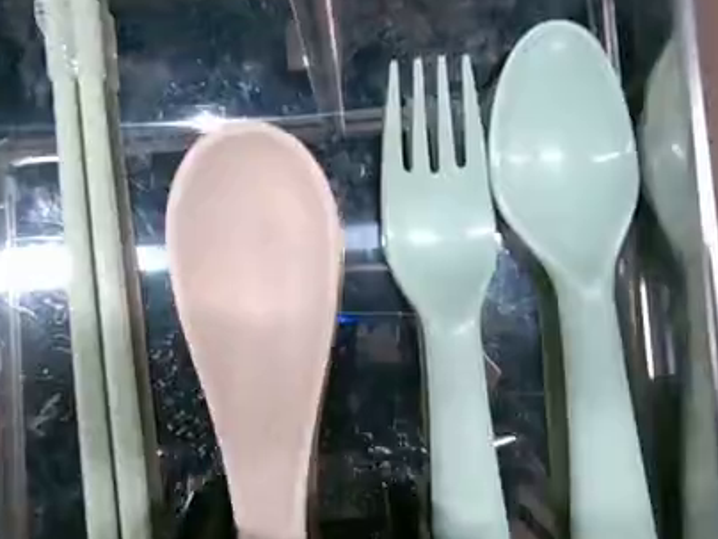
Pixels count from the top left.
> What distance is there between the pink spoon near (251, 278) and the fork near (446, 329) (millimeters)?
Taking depth into account, the pink spoon near (251, 278) and the fork near (446, 329) are 46 mm apart.
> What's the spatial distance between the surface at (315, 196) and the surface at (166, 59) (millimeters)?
The straight-line distance between the surface at (315, 196) and the surface at (166, 59) is 58 mm.
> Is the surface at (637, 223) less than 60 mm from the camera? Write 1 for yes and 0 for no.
0
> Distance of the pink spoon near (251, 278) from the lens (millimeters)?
From where the picture was taken, the pink spoon near (251, 278) is about 141 mm away.
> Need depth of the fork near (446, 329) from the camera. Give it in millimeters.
In this image, the depth of the fork near (446, 329) is roughly 156 mm.
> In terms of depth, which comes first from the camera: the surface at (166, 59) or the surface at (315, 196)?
Of the two, the surface at (166, 59) and the surface at (315, 196), the one nearest the camera is the surface at (315, 196).
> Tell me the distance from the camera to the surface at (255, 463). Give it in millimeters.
Looking through the camera, the surface at (255, 463) is about 141 mm away.
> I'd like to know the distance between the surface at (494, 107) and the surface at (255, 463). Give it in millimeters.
The 3D distance between the surface at (494, 107) and the surface at (255, 463) comes to 94 mm.
